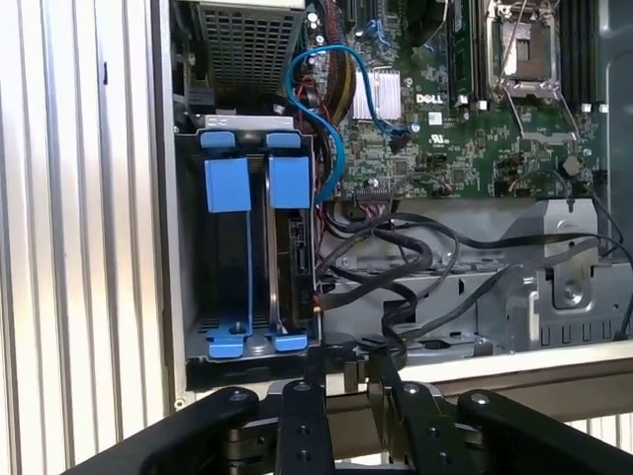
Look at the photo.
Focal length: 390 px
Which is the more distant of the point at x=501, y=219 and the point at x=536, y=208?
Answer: The point at x=501, y=219
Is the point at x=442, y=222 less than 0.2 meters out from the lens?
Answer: No
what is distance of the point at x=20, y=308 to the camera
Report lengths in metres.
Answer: Approx. 0.312 meters
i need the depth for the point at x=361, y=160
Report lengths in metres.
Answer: Approx. 0.348 meters
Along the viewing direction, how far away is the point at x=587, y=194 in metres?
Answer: Approx. 0.395 meters
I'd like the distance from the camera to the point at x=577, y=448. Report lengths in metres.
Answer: Approx. 0.079 meters
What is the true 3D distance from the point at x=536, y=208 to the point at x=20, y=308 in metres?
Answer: Approx. 0.421 meters
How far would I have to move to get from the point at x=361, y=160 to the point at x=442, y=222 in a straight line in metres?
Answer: Approx. 0.102 meters
